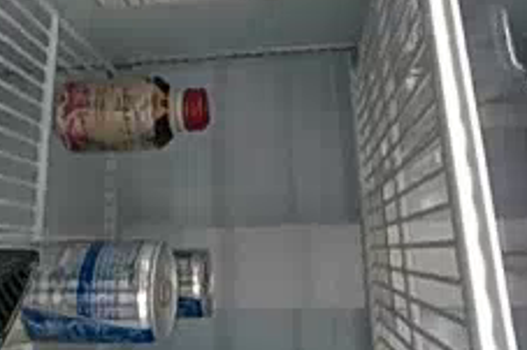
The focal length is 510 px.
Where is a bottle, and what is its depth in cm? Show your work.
Pixel: (119, 114)
Edge pixels: (54, 117), (209, 109)
Apparent span = √((209 - 54)² + (117 - 109)²) = 155 px
True span ≈ 13.3 cm
Depth = focal length · true span / apparent span = 510 · 13.3 / 155 = 43.8 cm
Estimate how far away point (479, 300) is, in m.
0.191
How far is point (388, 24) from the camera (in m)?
0.360
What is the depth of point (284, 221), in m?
0.555
